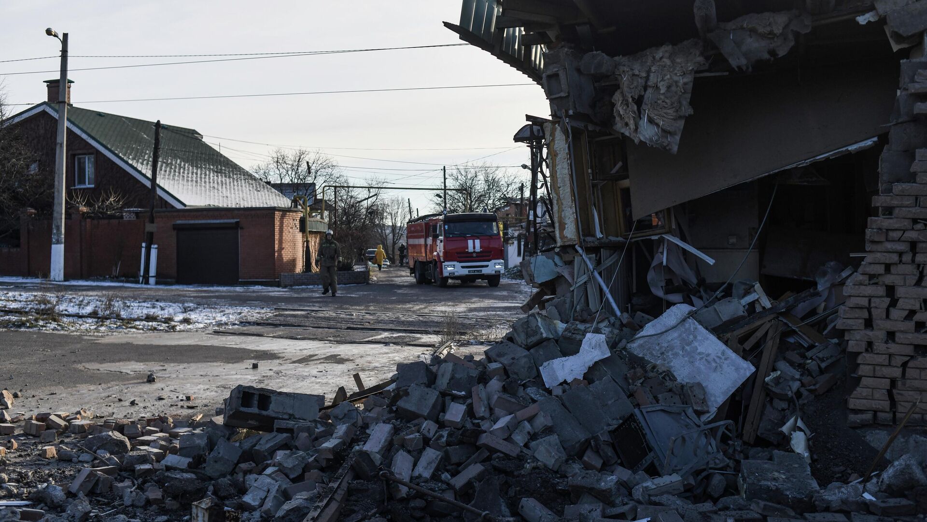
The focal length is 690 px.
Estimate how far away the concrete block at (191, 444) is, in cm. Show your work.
Edge pixels: (178, 445), (209, 445)
Physical span ≈ 23.7 cm
Span in pixels = 209 - 178 = 31 px
Depth = focal length * physical span / span in pixels = 690 * 23.7 / 31 = 527.5 cm
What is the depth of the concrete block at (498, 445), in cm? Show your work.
Edge pixels: (478, 437), (519, 452)
Physical span ≈ 33.7 cm
Span in pixels = sqrt((519 - 478)^2 + (452 - 437)^2) = 44 px
Depth = focal length * physical span / span in pixels = 690 * 33.7 / 44 = 528.5 cm
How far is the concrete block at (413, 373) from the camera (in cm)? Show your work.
Edge pixels: (397, 374), (434, 374)
Physical span ≈ 35.8 cm
Span in pixels = 434 - 397 = 37 px
Depth = focal length * physical span / span in pixels = 690 * 35.8 / 37 = 667.6 cm
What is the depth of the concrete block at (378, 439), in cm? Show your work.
Edge pixels: (388, 423), (371, 452)
Physical span ≈ 26.2 cm
Span in pixels = sqrt((388 - 371)^2 + (452 - 423)^2) = 34 px
Depth = focal length * physical span / span in pixels = 690 * 26.2 / 34 = 531.7 cm
